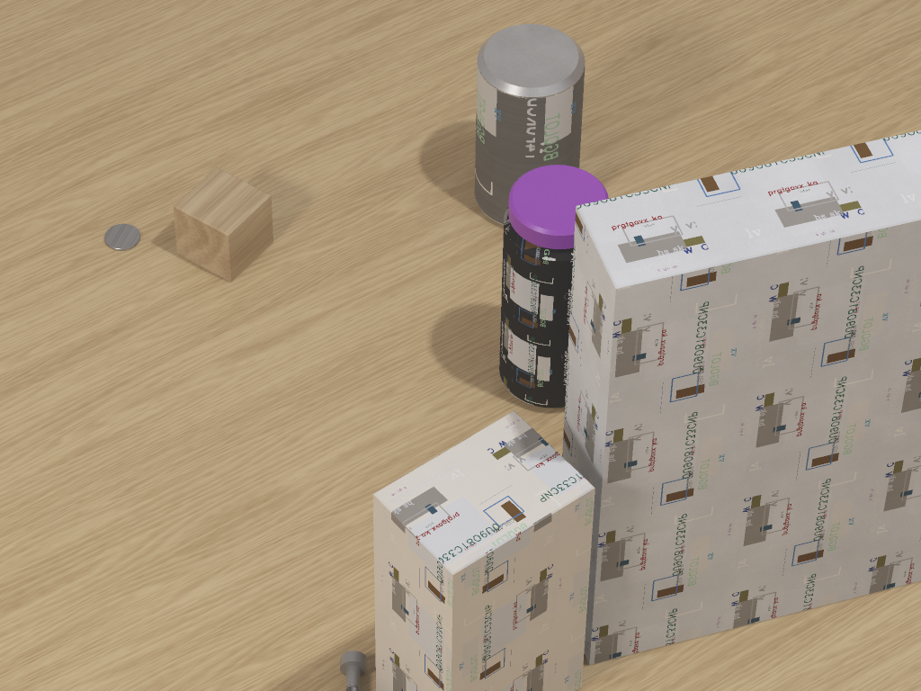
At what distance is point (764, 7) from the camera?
6.879 feet

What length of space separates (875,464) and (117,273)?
0.52 meters

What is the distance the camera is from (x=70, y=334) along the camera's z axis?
1887mm

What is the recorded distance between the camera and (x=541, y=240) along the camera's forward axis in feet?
5.72

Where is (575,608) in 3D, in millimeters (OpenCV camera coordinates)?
(61, 141, 1650)

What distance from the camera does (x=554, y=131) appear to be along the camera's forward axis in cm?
188.8

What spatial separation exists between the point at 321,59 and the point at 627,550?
535 millimetres

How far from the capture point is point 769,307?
1542 mm

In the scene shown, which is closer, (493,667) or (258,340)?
(493,667)

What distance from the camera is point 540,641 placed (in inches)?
64.85

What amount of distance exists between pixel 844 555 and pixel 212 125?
543 mm

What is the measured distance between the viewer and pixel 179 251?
1.93 m

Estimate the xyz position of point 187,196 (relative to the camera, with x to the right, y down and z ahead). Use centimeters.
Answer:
(-16.9, -9.2, 190.7)

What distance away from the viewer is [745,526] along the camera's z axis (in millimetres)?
1672

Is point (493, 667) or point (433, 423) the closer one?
point (493, 667)

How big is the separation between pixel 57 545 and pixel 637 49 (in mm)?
554

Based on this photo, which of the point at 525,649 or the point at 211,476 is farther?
the point at 211,476
